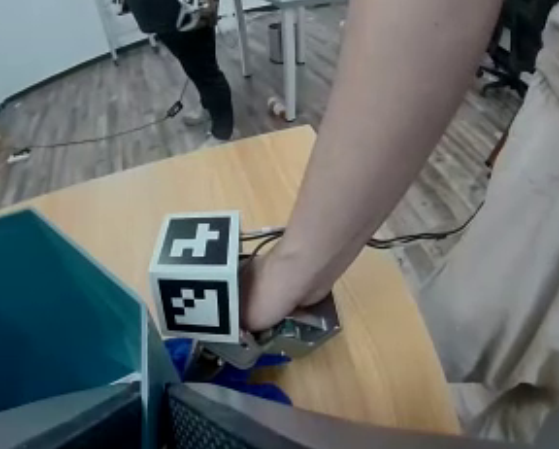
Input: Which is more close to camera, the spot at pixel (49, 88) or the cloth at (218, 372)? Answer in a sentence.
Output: I'd say the cloth at (218, 372).
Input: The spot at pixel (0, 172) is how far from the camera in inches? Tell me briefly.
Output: Around 68.0 inches.
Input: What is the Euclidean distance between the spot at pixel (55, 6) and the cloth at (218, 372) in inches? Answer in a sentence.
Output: I'd say 156.5 inches.
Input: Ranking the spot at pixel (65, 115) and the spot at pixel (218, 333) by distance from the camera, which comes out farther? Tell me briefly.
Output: The spot at pixel (65, 115).
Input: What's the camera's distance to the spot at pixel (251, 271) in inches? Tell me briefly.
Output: Roughly 9.7 inches.
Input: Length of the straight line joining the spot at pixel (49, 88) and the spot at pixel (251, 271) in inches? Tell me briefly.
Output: Somewhere around 157.1 inches.
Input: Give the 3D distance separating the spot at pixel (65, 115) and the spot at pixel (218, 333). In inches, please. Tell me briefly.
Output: Somewhere around 118.3 inches.
